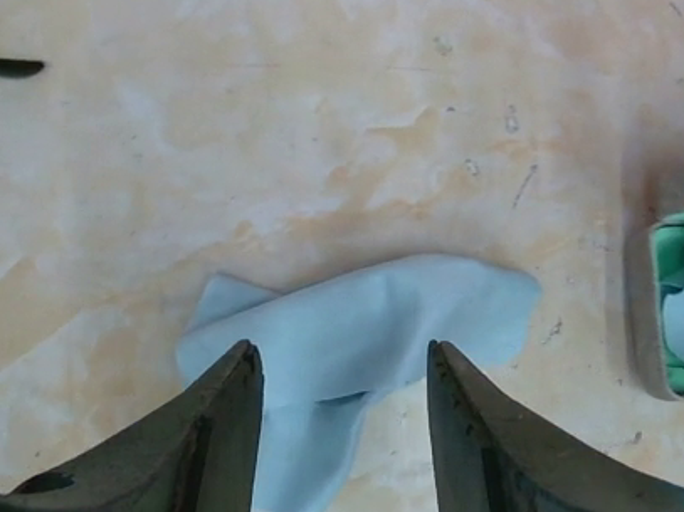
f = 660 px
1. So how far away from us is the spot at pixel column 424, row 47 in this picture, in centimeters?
24.5 cm
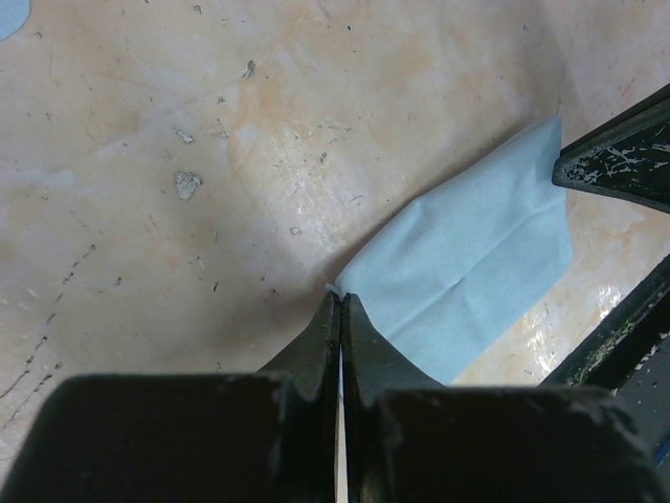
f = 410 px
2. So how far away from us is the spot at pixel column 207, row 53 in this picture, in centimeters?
12.9 cm
